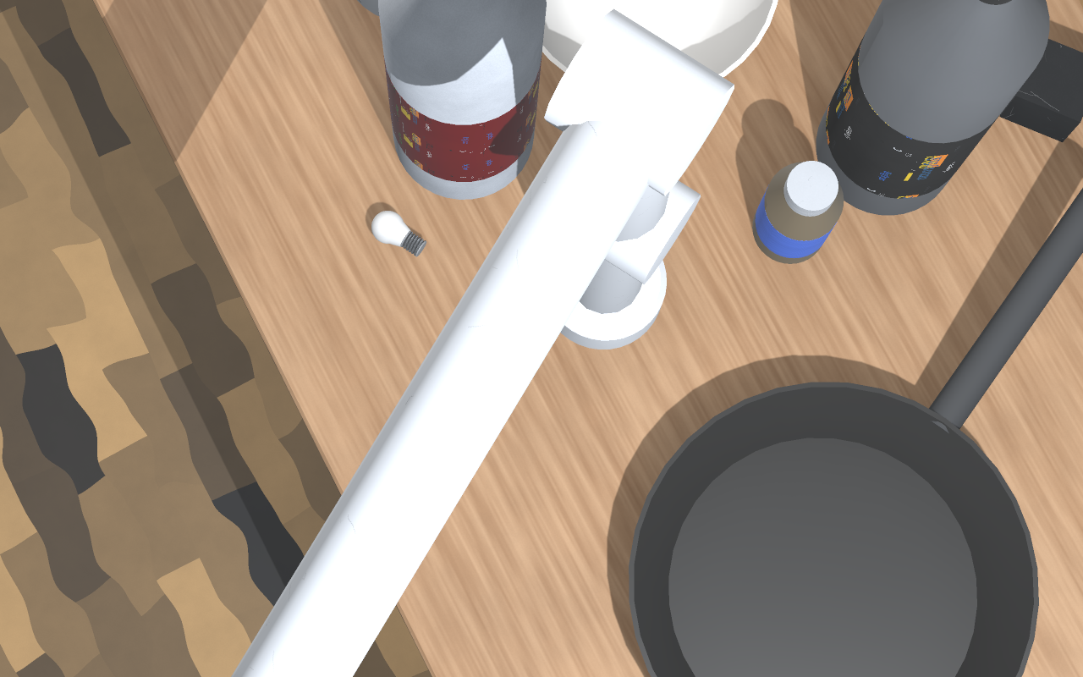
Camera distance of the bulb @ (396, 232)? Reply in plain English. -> The camera sees the bulb @ (396, 232) at a depth of 1.35 meters.
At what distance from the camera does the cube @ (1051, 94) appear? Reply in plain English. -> Relative to the camera, the cube @ (1051, 94) sits at a depth of 1.36 meters.
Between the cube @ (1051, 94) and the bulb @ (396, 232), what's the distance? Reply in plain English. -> The 3D distance between the cube @ (1051, 94) and the bulb @ (396, 232) comes to 0.41 meters.
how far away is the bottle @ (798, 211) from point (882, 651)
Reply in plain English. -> The estimated distance from the bottle @ (798, 211) to point (882, 651) is 0.27 meters.
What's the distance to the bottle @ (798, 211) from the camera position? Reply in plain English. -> The estimated depth of the bottle @ (798, 211) from the camera is 1.29 meters.
